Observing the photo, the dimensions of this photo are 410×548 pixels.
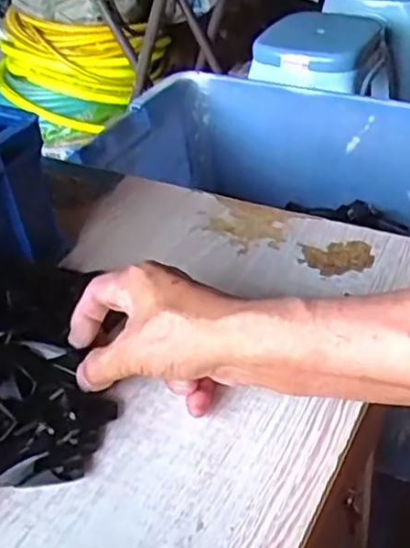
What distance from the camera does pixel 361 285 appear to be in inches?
19.77

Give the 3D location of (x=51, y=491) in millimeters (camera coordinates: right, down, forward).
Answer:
(-90, 128, 401)

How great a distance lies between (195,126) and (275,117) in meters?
0.13

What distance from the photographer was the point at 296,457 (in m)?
0.40

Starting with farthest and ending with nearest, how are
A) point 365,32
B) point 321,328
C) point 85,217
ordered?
point 365,32, point 85,217, point 321,328

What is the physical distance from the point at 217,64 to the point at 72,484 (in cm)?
191.1

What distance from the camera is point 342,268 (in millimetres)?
520

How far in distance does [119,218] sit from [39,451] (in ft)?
0.84

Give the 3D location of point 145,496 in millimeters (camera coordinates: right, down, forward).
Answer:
(-34, 129, 390)

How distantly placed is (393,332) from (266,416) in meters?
0.12

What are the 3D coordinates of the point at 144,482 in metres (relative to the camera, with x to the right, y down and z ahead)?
(-0.036, 0.123, 0.398)

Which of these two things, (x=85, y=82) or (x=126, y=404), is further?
(x=85, y=82)

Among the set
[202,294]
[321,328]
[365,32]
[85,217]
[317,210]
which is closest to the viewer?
[321,328]

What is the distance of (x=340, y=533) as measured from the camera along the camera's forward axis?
0.93 meters

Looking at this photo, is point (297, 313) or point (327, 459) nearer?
point (297, 313)

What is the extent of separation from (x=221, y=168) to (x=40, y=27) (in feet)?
3.75

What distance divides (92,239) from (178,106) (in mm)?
427

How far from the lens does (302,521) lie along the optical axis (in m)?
0.37

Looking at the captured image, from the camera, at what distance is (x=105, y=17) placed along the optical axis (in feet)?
5.78

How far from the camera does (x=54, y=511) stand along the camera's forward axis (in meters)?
0.39

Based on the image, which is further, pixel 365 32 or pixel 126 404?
pixel 365 32

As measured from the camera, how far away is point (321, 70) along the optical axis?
156.8 centimetres

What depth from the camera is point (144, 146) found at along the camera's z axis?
3.009 ft
